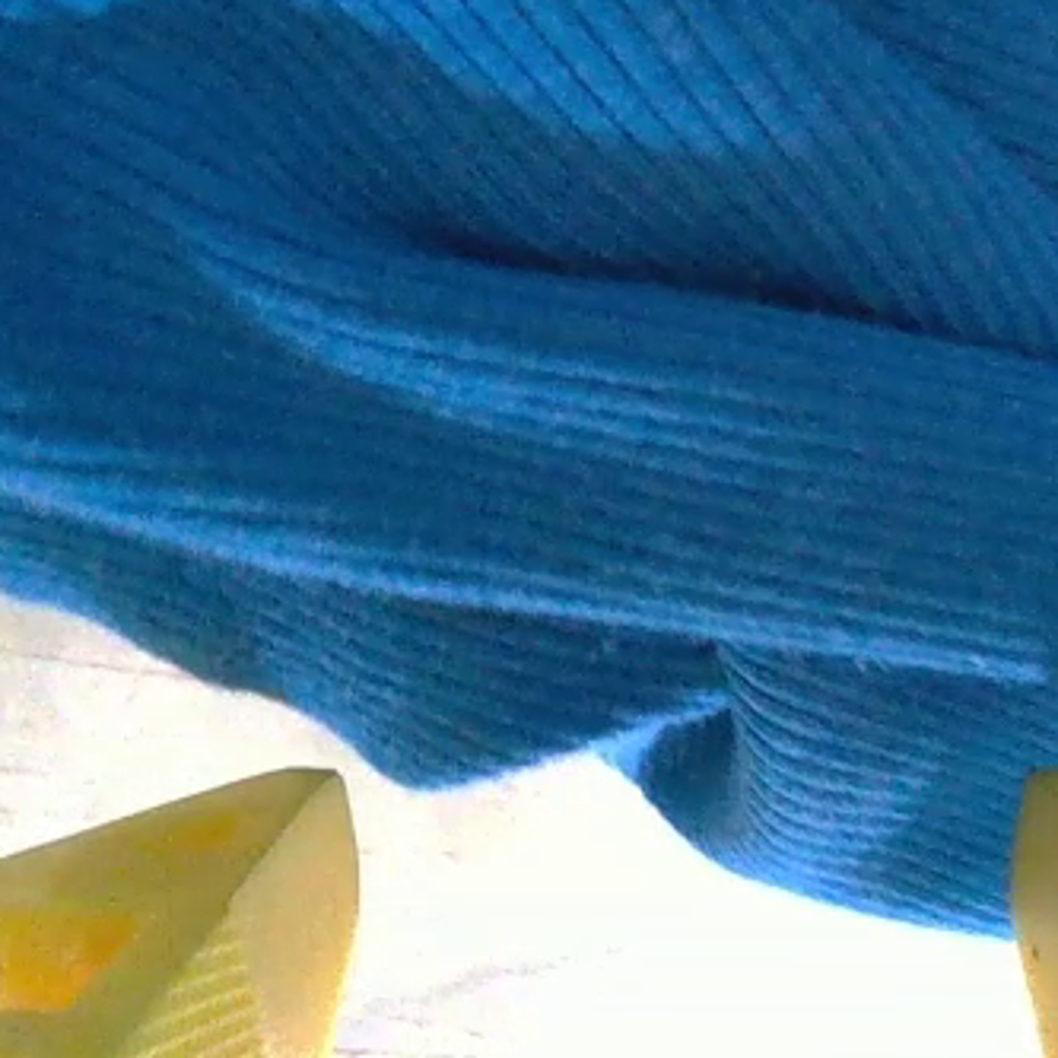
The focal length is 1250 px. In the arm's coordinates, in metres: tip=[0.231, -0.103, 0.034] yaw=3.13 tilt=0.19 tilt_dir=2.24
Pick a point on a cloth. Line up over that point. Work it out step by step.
Cloth: pixel (843, 214)
Going straight down, the gripper lands at: (669, 732)
Gap right in the picture ≈ 0.011 m
Gap up in the picture ≈ 0.045 m
Picture right, in the arm's axes = (cos(yaw), sin(yaw)) = (cos(3.13), sin(3.13)) = (-1.000, 0.012)
Picture up, in the arm's axes = (-sin(yaw), cos(yaw)) = (-0.012, -1.000)
Move = gap right * picture right + gap up * picture up = 0.011 * (-1.000, 0.012) + 0.045 * (-0.012, -1.000) = (-0.012, -0.045) m
New position = tip + move = (0.231, -0.103) + (-0.012, -0.045) = (0.219, -0.148) m
Length of the move = sqrt((-0.012)^2 + (-0.045)^2) = 0.047 m
Lined up to begin with (within 0.02 m)? 0.047 >= 0.02, so no
